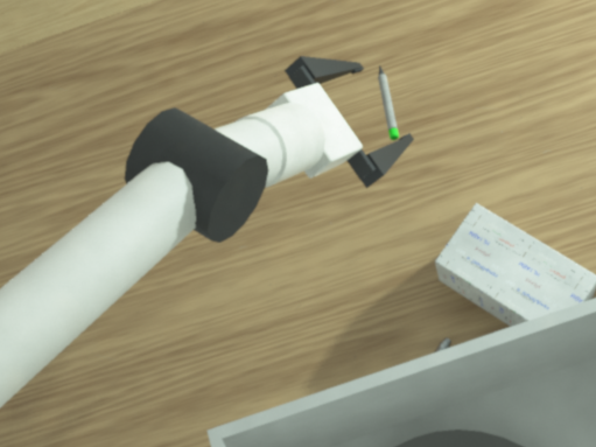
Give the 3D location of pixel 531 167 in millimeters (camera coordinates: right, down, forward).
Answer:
(243, -58, 1024)

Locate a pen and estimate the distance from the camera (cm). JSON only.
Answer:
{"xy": [387, 105], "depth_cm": 90.3}

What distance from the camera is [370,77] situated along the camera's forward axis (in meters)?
1.092

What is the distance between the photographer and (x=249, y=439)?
0.810 metres

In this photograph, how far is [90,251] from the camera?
0.579m

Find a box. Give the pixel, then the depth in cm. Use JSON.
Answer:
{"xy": [510, 270], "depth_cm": 92.2}

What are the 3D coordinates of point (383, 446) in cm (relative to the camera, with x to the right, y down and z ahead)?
(8.2, 21.5, 96.1)

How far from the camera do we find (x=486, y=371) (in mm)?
845

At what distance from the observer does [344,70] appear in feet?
2.865

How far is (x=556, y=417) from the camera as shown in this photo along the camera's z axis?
0.939 m

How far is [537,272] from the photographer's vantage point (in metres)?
0.917

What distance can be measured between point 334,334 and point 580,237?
26.6cm

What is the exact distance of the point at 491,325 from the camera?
98.1 centimetres
